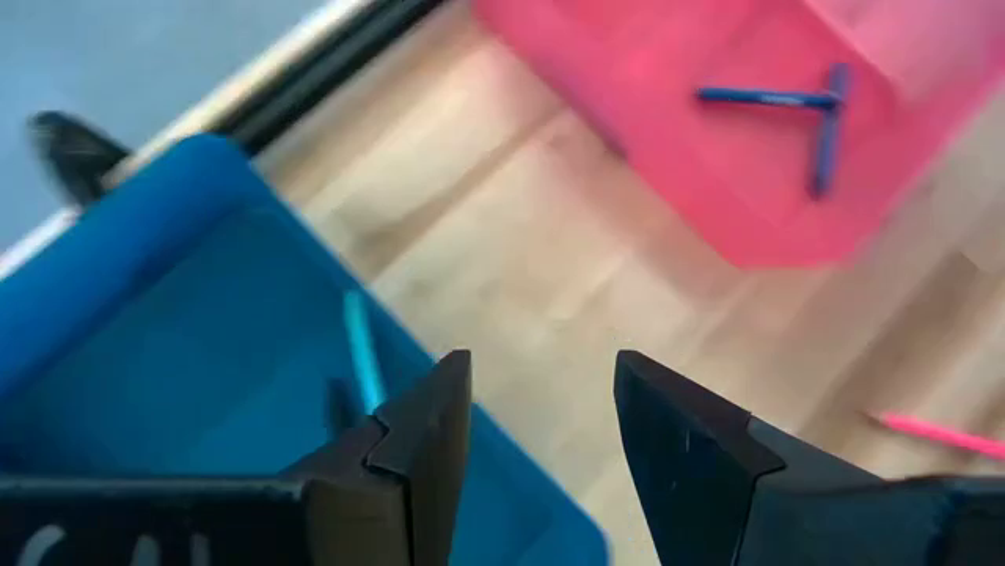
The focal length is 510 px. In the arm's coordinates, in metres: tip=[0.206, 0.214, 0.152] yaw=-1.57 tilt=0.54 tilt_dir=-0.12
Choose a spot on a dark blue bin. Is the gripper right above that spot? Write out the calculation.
Dark blue bin: pixel (176, 356)
Spot straight below the gripper: (504, 380)
Error right in the picture ≈ -0.170 m
Error up in the picture ≈ 0.013 m
Picture right, in the arm's axes = (cos(yaw), sin(yaw)) = (cos(-1.57), sin(-1.57)) = (0.001, -1.000)
Picture up, in the arm's axes = (-sin(yaw), cos(yaw)) = (1.000, 0.001)
Move = error right * picture right + error up * picture up = -0.170 * (0.001, -1.000) + 0.013 * (1.000, 0.001) = (0.013, 0.170) m
Goal = tip + move = (0.206, 0.214) + (0.013, 0.170) = (0.219, 0.384) m
Distance to move = sqrt(0.013^2 + 0.170^2) = 0.170 m
Lined up (within 0.02 m)? 0.170 >= 0.02, so no
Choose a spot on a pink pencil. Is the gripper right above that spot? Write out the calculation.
Pink pencil: pixel (908, 425)
Spot straight below the gripper: (504, 380)
Error right in the picture ≈ 0.232 m
Error up in the picture ≈ -0.027 m
Picture right, in the arm's axes = (cos(yaw), sin(yaw)) = (cos(-1.57), sin(-1.57)) = (0.001, -1.000)
Picture up, in the arm's axes = (-sin(yaw), cos(yaw)) = (1.000, 0.001)
Move = error right * picture right + error up * picture up = 0.232 * (0.001, -1.000) + (-0.027) * (1.000, 0.001) = (-0.027, -0.232) m
Goal = tip + move = (0.206, 0.214) + (-0.027, -0.232) = (0.179, -0.018) m
Distance to move = sqrt((-0.027)^2 + (-0.232)^2) = 0.234 m
Lined up (within 0.02 m)? 0.234 >= 0.02, so no
